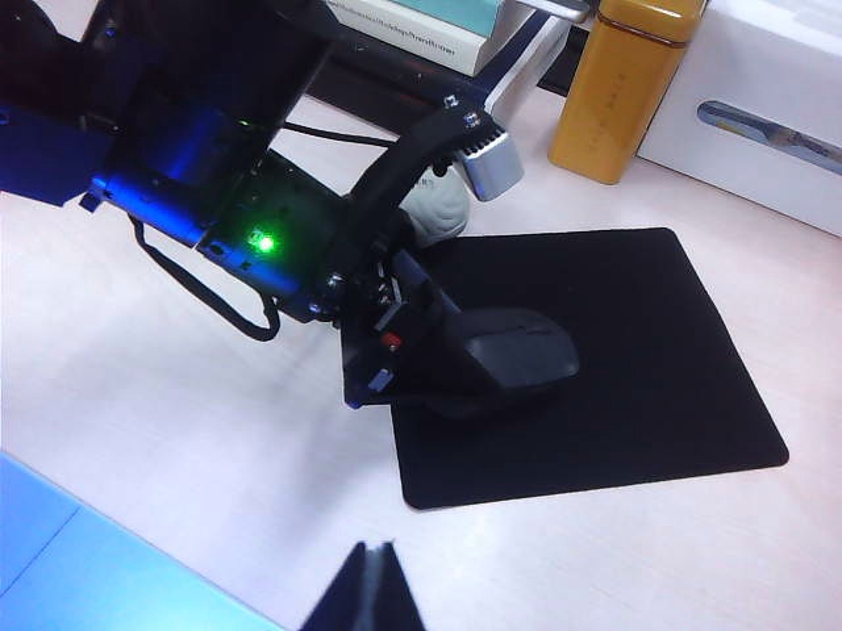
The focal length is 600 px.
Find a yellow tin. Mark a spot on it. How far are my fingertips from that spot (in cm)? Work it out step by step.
Where the fingertips would meet: pixel (372, 546), depth ≈ 9.6 cm
Yellow tin: pixel (621, 79), depth ≈ 39.8 cm
Ahead = object depth - fingertip depth = 39.8 - 9.6 = 30.2 cm
Right of the fingertips ≈ 13.7 cm
Down from the fingertips ≈ -19.2 cm
Total distance = √(ahead² + right² + down²) = √(30.2² + 13.7² + (-19.2)²) = 38.3 cm
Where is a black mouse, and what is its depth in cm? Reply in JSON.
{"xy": [516, 352], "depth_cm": 31.1}
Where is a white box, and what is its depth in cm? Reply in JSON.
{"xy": [763, 111], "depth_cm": 41.4}
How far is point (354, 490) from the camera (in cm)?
30.3
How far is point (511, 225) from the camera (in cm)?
42.5
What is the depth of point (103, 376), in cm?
32.3
